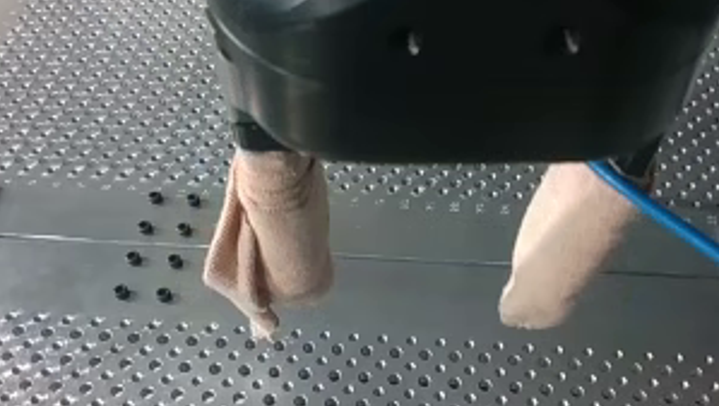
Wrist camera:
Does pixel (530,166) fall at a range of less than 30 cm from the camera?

No

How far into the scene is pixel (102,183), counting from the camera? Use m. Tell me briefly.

Pixel (102,183) is at a depth of 0.601 m.

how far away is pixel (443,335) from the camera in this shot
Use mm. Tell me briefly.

The camera sees pixel (443,335) at a depth of 504 mm.

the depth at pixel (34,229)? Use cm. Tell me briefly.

Relative to the camera, pixel (34,229) sits at a depth of 57.1 cm.

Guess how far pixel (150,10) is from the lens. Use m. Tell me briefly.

Looking through the camera, pixel (150,10) is about 0.755 m away.

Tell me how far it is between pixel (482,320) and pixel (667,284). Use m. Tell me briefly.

As the crow flies, pixel (482,320) to pixel (667,284) is 0.143 m.

